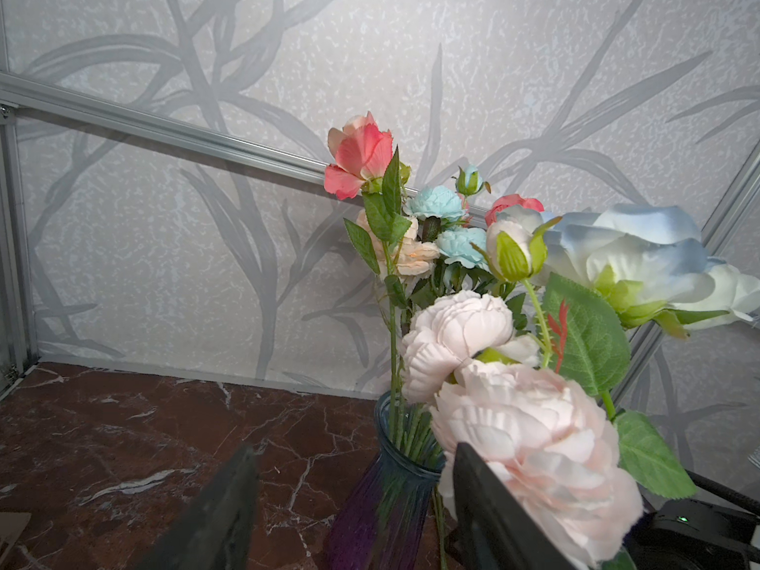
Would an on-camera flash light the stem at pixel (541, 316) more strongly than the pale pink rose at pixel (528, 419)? No
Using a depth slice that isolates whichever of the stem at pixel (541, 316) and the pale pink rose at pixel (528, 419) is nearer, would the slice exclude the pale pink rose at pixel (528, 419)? No
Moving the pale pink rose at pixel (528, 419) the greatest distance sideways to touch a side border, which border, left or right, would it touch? Left
